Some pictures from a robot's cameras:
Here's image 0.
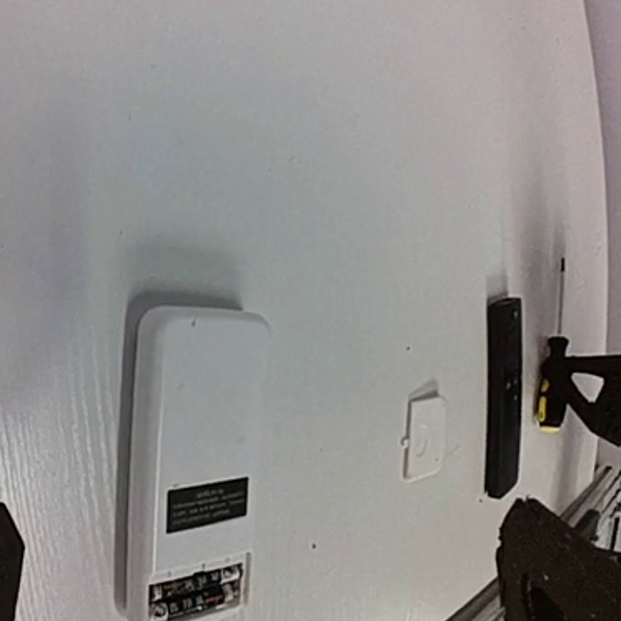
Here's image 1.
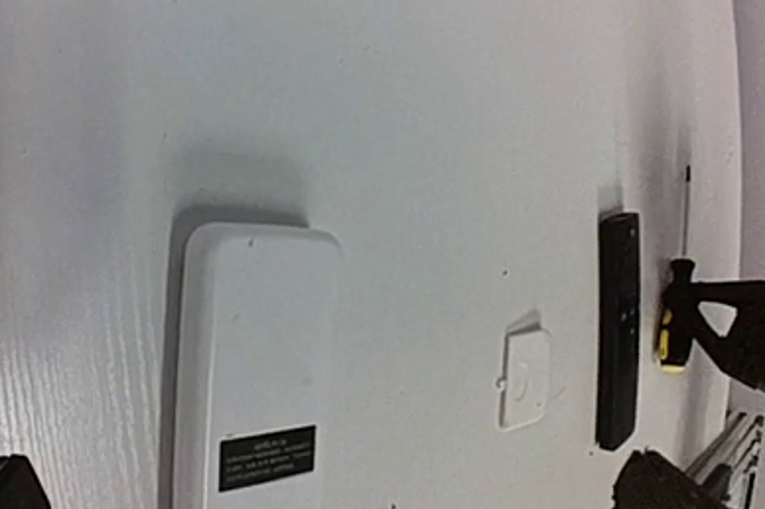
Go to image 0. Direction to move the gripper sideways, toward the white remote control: left.
